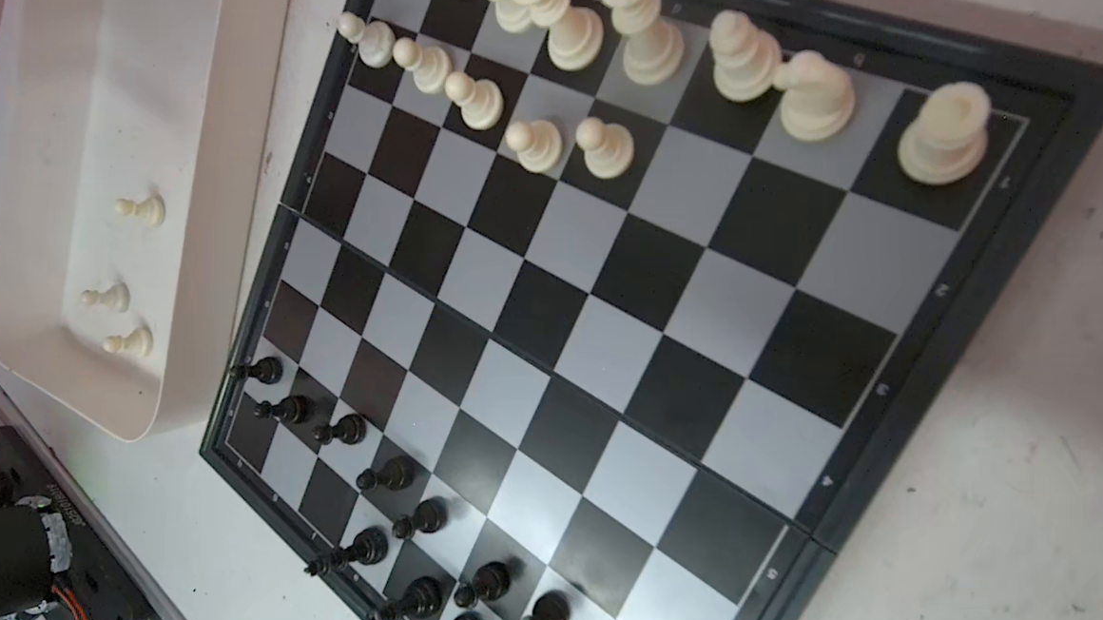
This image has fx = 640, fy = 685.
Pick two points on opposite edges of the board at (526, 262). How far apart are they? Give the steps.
True size ≈ 24.5 cm
Edge pixels: (306, 125), (879, 482)
Apparent size = √((879 − 306)² + (482 − 125)²) = 675 px
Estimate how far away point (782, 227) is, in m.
0.182
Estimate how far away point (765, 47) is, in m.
0.176
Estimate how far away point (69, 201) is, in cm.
41.4
